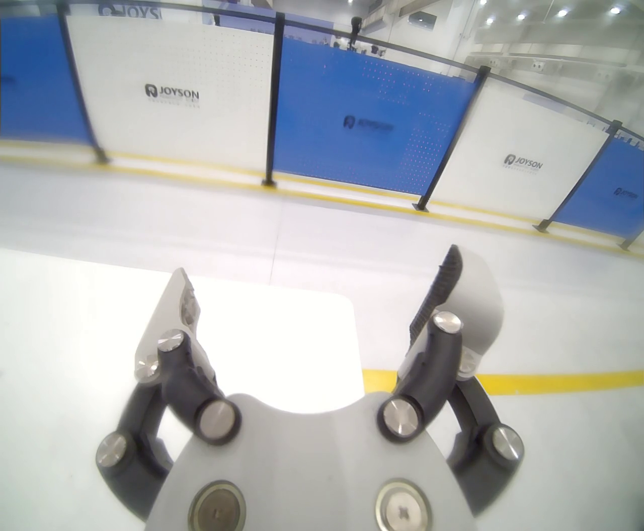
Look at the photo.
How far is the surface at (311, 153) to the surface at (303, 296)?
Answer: roughly 178 centimeters
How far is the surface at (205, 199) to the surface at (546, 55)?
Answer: roughly 273 centimeters
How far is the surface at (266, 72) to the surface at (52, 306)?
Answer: roughly 186 centimeters
